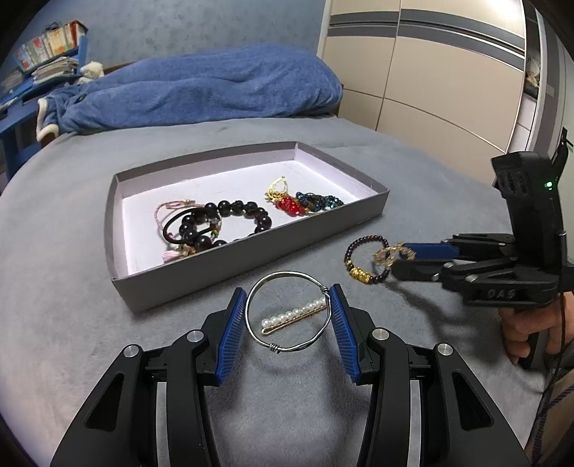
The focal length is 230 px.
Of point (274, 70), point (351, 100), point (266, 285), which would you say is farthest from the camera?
point (351, 100)

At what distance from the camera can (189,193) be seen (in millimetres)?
255

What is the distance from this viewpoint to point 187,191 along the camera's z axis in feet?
0.84

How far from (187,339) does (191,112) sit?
88.9cm

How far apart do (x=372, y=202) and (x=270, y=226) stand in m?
0.12

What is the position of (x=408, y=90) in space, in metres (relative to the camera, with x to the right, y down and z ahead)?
(0.765, -0.907, 1.061)

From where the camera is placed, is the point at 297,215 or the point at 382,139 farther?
the point at 382,139

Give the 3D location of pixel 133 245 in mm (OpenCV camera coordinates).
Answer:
(-142, 10, 173)

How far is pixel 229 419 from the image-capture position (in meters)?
0.09

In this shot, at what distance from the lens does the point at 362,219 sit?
0.24 m

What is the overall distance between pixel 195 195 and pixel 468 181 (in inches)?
28.80

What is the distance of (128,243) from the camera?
17.2 cm

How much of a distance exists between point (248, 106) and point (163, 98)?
35.1cm

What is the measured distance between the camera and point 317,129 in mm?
685

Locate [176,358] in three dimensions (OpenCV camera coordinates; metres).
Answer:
(-0.037, 0.042, 0.061)

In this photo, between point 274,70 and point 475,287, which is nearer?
point 475,287

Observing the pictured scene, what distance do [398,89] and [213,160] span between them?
144.7cm

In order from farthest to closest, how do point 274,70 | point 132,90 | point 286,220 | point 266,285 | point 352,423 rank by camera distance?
1. point 274,70
2. point 132,90
3. point 286,220
4. point 266,285
5. point 352,423

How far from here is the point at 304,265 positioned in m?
0.19

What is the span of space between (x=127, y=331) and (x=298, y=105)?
96.6 cm

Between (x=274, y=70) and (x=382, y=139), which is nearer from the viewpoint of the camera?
(x=382, y=139)

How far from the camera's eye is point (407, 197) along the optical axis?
339 millimetres

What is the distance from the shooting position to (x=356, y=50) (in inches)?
49.45
